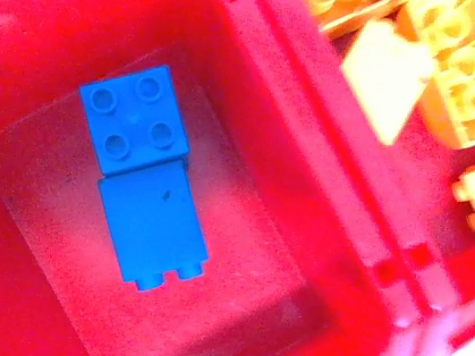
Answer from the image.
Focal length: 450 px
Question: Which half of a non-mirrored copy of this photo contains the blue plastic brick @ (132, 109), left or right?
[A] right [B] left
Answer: B

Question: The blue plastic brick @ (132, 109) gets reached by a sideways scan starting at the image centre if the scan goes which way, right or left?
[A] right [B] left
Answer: B

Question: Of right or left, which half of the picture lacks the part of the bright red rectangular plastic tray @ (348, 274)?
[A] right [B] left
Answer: B

